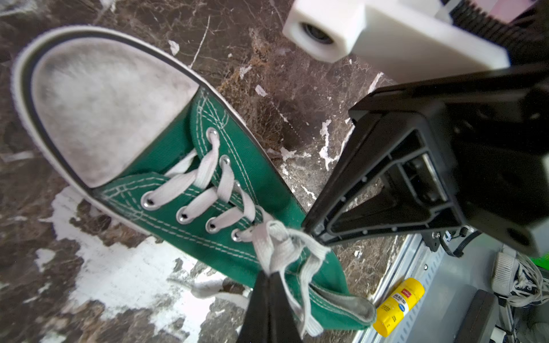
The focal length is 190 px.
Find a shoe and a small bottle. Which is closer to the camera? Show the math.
Shoe: at (128, 123), depth ≈ 8.8 cm
Small bottle: at (409, 292), depth ≈ 27.8 cm
Comparison: 8.8 < 27.8
Closer to the camera: shoe
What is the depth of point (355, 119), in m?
0.143
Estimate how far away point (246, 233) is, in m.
0.117
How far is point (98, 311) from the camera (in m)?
0.120
